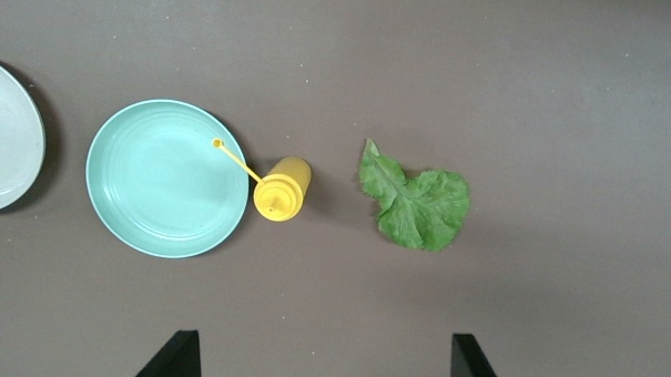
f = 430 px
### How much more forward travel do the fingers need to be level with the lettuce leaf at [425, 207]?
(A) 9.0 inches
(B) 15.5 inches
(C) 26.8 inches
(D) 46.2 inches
B

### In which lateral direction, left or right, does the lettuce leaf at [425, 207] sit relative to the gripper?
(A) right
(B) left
A

